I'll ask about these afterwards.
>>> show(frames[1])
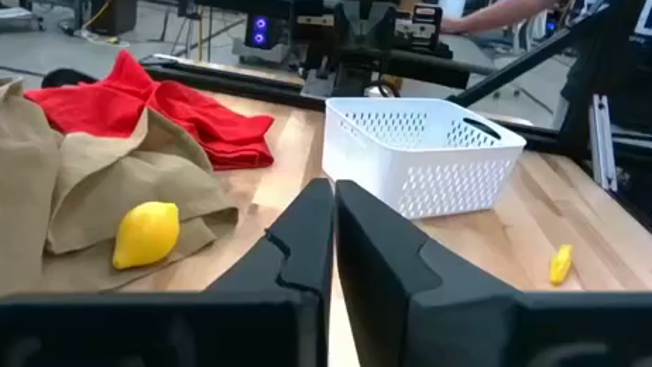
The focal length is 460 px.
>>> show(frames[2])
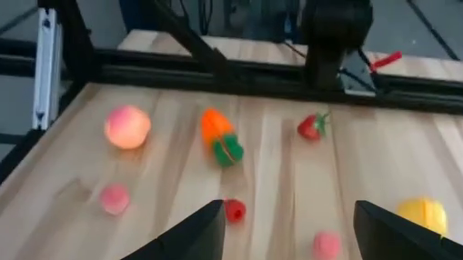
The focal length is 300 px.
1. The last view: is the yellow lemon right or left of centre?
right
